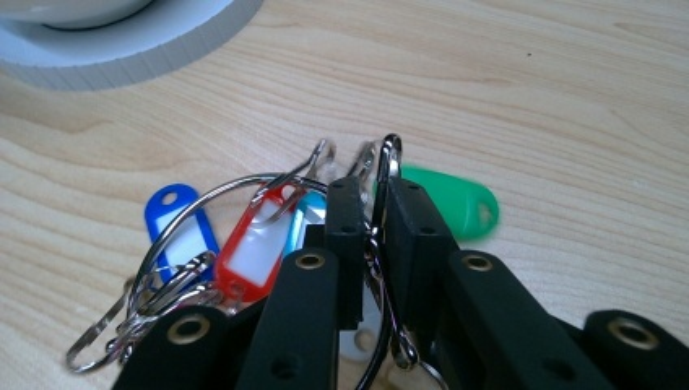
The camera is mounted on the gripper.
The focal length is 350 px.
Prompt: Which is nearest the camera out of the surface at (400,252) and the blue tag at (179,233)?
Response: surface at (400,252)

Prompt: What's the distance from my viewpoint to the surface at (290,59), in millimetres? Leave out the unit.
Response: 180

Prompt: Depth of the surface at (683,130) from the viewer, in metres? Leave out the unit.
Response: 0.146

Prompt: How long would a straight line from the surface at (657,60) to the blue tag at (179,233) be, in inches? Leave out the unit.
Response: 8.9

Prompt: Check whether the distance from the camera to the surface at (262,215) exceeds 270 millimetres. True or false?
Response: False

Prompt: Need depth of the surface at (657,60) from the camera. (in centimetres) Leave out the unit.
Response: 16.6

